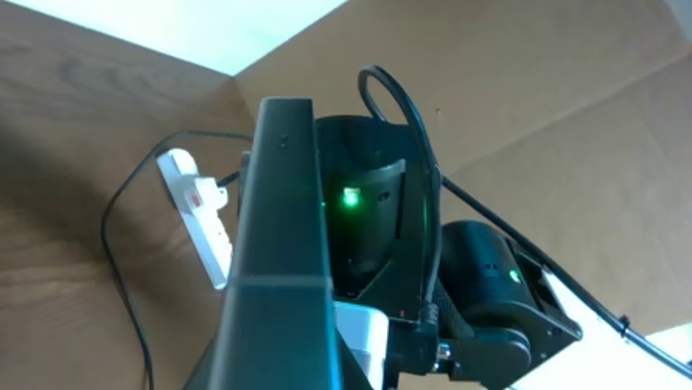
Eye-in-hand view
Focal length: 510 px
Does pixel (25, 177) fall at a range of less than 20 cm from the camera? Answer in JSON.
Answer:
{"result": false}
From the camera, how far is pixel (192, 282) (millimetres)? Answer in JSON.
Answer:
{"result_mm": 648}
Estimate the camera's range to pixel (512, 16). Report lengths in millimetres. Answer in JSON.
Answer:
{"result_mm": 939}
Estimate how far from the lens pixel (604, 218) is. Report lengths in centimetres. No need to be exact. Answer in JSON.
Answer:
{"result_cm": 92}
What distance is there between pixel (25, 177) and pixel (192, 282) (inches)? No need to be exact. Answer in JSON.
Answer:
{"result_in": 10}
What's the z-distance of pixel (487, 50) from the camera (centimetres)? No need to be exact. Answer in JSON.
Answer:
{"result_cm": 96}
